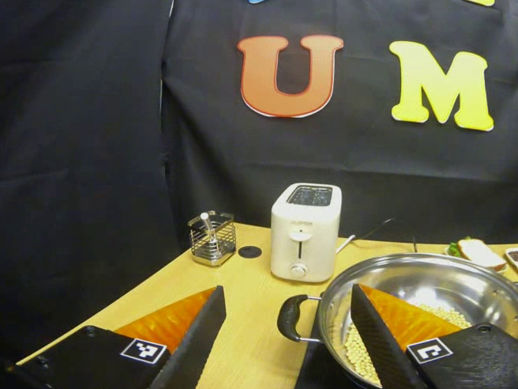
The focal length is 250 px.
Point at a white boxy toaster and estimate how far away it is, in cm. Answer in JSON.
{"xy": [308, 205], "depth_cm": 43.5}
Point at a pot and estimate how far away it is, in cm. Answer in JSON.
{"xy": [434, 280], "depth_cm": 28.9}
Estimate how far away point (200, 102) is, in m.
0.710
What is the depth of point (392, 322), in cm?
9.4
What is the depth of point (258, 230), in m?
0.649
